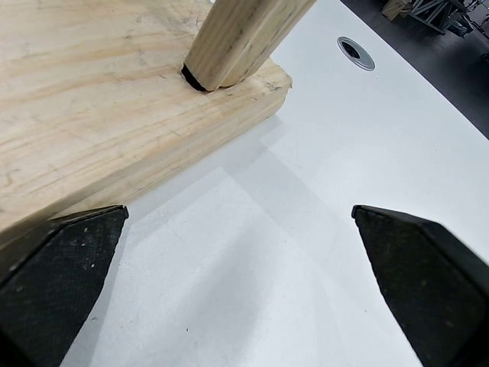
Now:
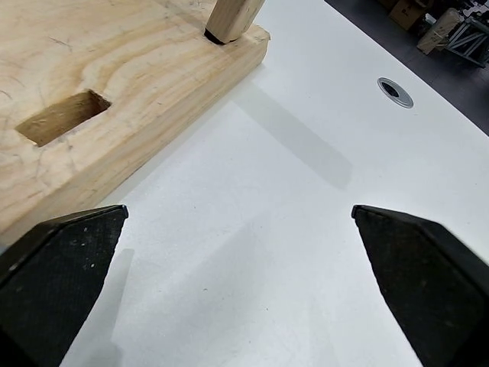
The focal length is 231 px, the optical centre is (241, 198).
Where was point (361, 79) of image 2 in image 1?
[319, 38]
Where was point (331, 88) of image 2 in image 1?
[285, 47]
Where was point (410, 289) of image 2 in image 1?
on the gripper
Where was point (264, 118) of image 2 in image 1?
hidden
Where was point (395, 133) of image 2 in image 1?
[355, 99]
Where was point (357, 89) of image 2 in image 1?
[314, 50]
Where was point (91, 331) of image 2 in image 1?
out of view
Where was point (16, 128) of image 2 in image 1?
out of view
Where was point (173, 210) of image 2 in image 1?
hidden
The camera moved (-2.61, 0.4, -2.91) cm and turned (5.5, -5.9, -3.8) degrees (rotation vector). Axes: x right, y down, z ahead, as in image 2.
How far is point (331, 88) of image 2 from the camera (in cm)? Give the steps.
In image 1: (285, 47)
Lens distortion: small
With the camera's turn undone = (285, 47) rotated by (-5.5, 5.9, 3.8) degrees = (316, 77)
Parallax in x = 316 − 331 = -15 px
Pixels from centre = 316 − 241 = 75 px
Depth = (focal length × move right − pixels from centre × move ahead) ÷ parallax = (231 × (-2.61) − 75 × (-2.91)) ÷ (-15) = (-602.91 − (-218.25)) ÷ (-15) = -384.66 ÷ (-15) = 25.6 cm
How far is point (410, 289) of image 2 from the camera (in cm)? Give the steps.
In image 1: it moves with the camera, so can't triangulate
Depth ≈ 6.4 cm
